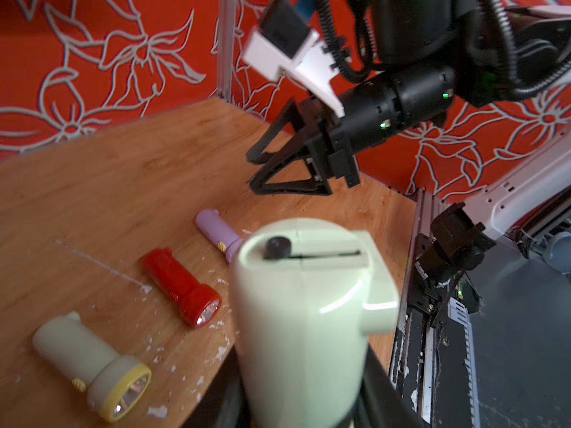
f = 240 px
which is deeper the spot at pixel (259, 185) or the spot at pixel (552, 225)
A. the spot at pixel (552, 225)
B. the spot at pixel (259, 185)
A
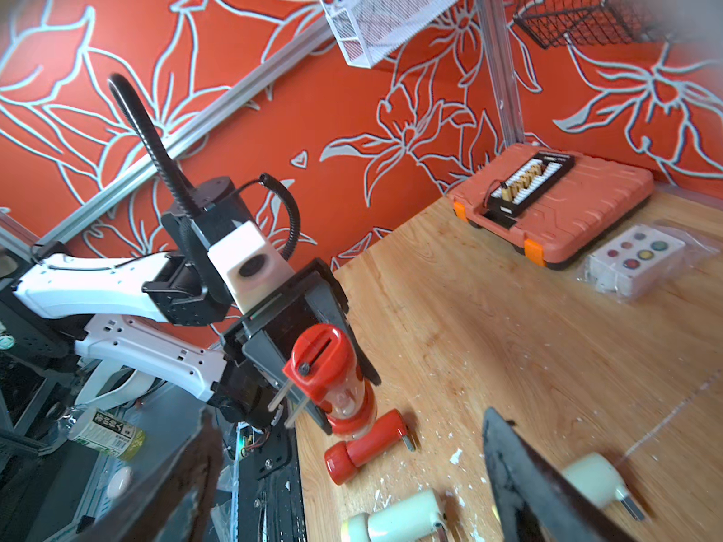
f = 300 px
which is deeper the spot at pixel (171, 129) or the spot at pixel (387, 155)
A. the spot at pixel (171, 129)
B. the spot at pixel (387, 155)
B
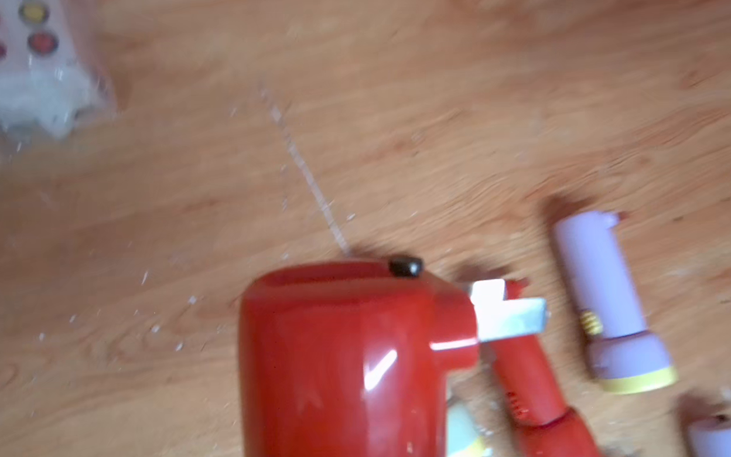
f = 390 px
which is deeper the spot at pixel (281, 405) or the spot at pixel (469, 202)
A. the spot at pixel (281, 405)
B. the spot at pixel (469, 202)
B
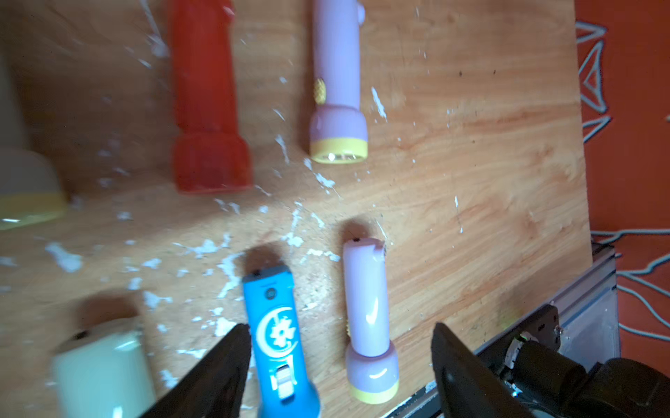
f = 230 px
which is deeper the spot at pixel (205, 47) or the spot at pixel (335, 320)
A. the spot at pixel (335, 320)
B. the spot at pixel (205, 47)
A
